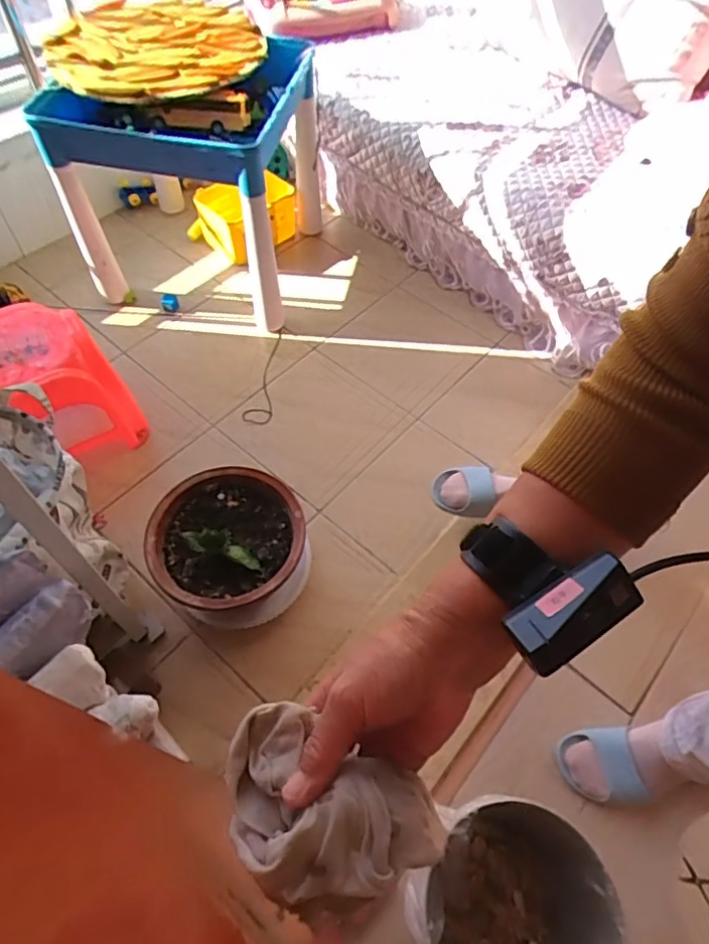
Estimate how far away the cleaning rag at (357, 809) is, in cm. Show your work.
Opposite edges: (229, 829), (446, 829)
Physical size ≈ 11.8 cm
Size in pixels = 446 - 229 = 217 px
Focal length ≈ 560 px
Depth = focal length · physical size / size in pixels = 560 · 11.8 / 217 = 30.5 cm
